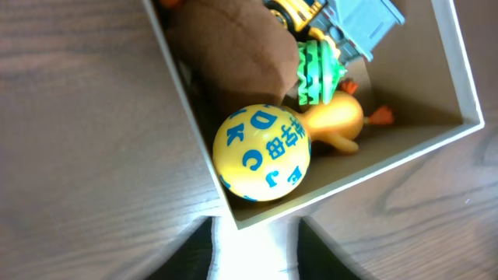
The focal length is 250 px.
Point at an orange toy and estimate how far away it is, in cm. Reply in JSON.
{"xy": [332, 120], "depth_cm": 21.4}
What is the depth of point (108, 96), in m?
0.228
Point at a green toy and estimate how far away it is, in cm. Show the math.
Location: (320, 69)
Edges: (322, 40), (322, 101)
Size in the image = 101 - 40 = 61 px
Real size ≈ 4.7 cm
Distance from the camera = focal length * real size / size in the image = 250 * 4.7 / 61 = 19.3 cm
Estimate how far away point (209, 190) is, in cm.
24.8
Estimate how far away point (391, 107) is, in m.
0.243
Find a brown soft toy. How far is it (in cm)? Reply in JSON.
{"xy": [229, 38], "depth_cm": 16.1}
